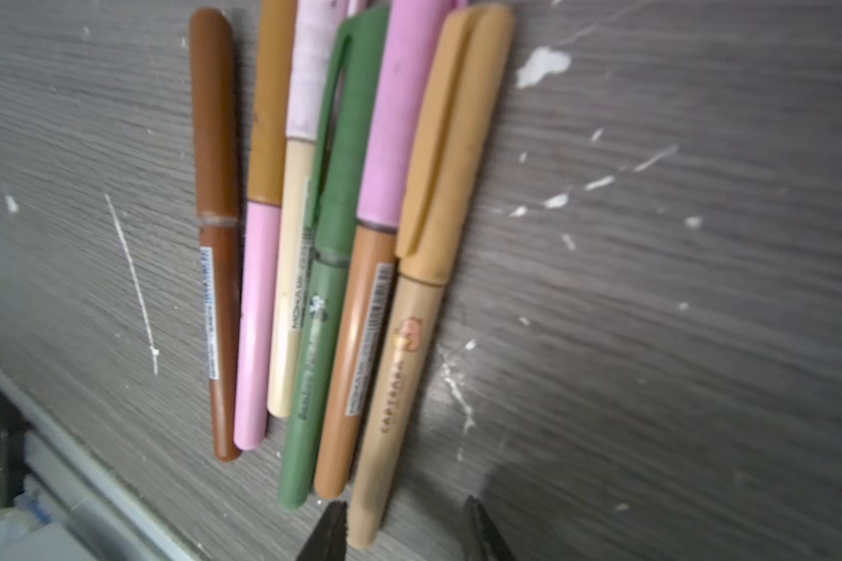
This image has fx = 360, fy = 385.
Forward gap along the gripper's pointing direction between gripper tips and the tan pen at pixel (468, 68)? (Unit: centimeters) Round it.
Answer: 3 centimeters
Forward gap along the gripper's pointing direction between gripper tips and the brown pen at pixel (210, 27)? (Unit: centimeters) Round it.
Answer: 7 centimeters
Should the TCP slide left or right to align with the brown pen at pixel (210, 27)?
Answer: left
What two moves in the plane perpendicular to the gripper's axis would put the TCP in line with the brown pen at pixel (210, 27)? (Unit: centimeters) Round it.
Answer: 6 centimeters to the left, 11 centimeters up
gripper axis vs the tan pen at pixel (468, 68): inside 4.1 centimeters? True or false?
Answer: false
